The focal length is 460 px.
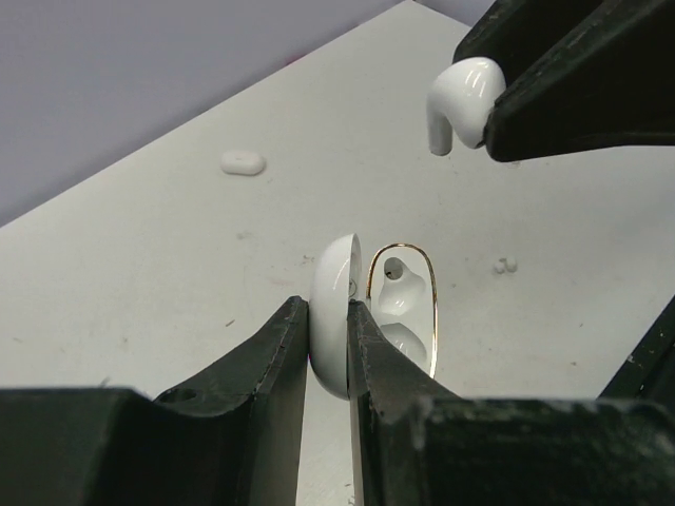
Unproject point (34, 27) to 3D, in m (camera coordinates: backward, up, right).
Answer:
(-0.541, 0.267, -0.359)

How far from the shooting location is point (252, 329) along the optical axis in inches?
21.24

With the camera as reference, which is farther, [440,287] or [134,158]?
[134,158]

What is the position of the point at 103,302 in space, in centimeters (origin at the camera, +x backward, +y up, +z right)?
(-57.1, -6.1, -29.2)

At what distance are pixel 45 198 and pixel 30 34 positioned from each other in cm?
23.5

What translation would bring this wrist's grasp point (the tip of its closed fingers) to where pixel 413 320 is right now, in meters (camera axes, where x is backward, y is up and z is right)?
(-0.005, -0.004, 0.029)

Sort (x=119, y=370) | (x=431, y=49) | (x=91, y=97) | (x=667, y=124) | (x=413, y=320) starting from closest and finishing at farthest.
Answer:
(x=667, y=124)
(x=413, y=320)
(x=119, y=370)
(x=91, y=97)
(x=431, y=49)

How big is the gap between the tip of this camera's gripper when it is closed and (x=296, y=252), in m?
0.45

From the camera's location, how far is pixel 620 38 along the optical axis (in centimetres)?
7.5

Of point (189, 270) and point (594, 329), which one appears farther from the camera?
point (189, 270)

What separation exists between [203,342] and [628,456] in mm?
540

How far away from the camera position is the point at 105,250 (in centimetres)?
61.6

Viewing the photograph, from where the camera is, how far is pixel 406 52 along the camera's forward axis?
2.761 ft

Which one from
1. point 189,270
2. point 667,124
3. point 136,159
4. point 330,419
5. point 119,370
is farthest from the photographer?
point 136,159

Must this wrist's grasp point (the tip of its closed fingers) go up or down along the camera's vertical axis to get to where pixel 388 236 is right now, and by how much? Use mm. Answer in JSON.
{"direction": "up", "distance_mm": 40}

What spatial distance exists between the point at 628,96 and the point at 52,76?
684 mm

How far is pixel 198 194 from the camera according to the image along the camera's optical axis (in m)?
0.66

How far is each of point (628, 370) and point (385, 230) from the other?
0.32 meters

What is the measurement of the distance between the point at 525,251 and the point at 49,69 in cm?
65.0

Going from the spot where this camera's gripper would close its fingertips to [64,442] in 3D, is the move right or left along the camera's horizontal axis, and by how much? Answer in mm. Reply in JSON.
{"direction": "left", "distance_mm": 16}

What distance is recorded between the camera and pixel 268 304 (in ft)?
1.83

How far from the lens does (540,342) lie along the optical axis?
51.3 centimetres

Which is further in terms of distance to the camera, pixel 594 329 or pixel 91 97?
pixel 91 97

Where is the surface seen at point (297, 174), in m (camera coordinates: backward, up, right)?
(-0.678, 0.116, -0.058)

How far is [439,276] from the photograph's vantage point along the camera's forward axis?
567mm

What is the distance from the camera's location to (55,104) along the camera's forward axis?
0.61 meters

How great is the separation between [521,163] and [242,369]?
2.194ft
